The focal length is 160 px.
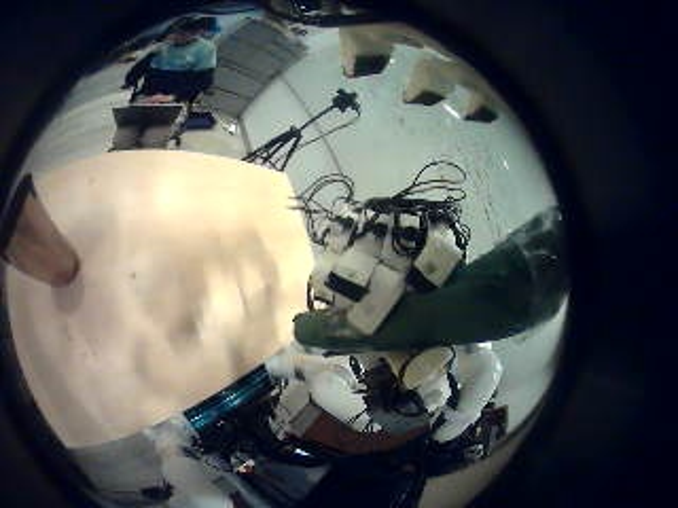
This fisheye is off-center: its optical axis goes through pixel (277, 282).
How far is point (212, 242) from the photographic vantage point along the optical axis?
439mm

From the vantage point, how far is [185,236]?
0.38m

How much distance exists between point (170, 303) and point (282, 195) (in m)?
0.66

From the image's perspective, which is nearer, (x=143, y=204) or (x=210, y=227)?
(x=143, y=204)

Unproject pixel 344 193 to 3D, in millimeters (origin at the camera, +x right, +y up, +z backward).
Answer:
(480, 661, -1044)

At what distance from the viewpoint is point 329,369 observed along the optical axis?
1.171 feet

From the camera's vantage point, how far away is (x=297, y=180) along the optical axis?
123.1 cm

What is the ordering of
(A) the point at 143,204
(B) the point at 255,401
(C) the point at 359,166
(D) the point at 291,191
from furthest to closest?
1. (C) the point at 359,166
2. (D) the point at 291,191
3. (B) the point at 255,401
4. (A) the point at 143,204

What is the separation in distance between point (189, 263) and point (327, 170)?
1.21 m

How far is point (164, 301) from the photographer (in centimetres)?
32.8

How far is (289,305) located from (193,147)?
5.538 feet

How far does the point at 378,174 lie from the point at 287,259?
0.90 meters

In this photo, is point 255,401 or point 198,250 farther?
point 255,401

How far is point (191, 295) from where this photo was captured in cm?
37.8

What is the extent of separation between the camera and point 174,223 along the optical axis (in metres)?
0.37

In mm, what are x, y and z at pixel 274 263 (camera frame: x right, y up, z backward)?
(-22, 69, -598)

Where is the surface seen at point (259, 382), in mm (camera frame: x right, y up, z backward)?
(-76, -369, -518)

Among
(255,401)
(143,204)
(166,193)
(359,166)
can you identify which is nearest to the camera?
(143,204)

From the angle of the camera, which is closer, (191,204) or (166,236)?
(166,236)

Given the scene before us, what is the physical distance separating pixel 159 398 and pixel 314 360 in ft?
1.44

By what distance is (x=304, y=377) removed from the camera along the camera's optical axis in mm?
442

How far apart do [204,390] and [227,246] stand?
1.392 feet

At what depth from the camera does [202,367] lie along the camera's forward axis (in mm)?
360
